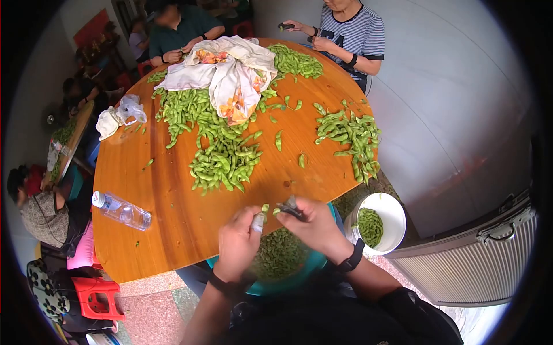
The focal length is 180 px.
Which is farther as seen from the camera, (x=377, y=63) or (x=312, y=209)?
(x=377, y=63)

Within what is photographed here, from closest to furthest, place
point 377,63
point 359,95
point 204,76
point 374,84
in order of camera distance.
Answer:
1. point 204,76
2. point 359,95
3. point 377,63
4. point 374,84

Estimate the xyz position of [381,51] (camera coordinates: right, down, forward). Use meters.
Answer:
(0.536, -0.597, 0.597)

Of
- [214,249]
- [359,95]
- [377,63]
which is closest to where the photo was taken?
[214,249]

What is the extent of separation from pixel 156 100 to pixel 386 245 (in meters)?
1.420

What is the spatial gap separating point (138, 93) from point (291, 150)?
3.160 ft

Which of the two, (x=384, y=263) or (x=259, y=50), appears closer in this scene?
(x=259, y=50)

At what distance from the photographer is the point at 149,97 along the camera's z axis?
658mm

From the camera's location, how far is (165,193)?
41.7 centimetres

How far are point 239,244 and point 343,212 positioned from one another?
1040 millimetres

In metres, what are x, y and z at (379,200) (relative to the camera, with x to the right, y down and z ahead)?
(0.579, 0.155, 0.832)

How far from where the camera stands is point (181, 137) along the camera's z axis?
0.504m

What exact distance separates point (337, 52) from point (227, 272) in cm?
92.4

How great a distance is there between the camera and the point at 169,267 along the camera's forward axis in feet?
1.070

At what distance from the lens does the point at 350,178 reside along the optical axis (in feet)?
1.352

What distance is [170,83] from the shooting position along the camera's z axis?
1.589 feet

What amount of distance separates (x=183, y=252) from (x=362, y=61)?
3.308 feet

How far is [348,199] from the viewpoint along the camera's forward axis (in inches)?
47.64

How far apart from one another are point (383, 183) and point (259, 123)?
4.130 feet

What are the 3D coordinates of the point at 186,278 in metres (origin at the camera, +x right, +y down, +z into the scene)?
(-0.274, 0.335, 0.433)

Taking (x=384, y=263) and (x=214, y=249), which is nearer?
(x=214, y=249)

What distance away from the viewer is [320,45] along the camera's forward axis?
0.663 m

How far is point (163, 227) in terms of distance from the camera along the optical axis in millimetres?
372
